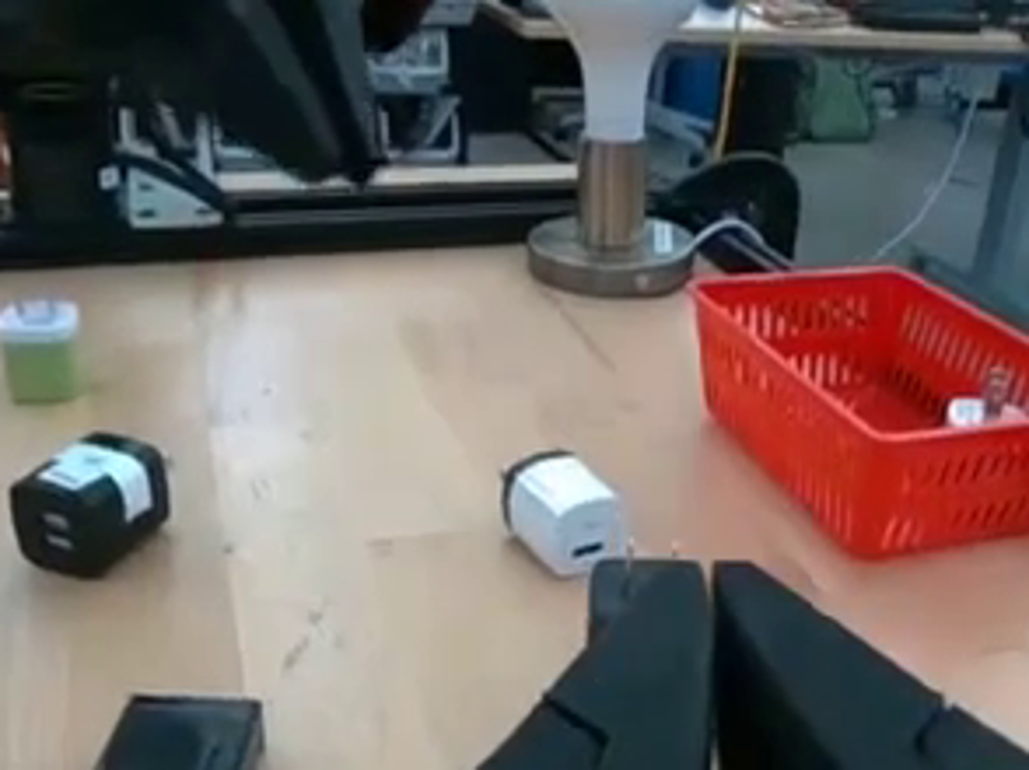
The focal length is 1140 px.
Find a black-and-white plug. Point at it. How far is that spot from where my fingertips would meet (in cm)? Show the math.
Where the fingertips would meet: at (703, 604), depth ~ 10.9 cm
Black-and-white plug: at (89, 509), depth ~ 35.4 cm
Ahead = object depth - fingertip depth = 35.4 - 10.9 = 24.5 cm
Right of the fingertips ~ -16.9 cm
Down from the fingertips ~ 1.2 cm
Distance = sqrt(ahead**2 + right**2 + down**2) = sqrt(24.5**2 + (-16.9)**2 + 1.2**2) = 29.8 cm
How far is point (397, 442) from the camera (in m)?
0.46
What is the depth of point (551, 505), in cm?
37.2
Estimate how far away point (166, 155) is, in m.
0.65
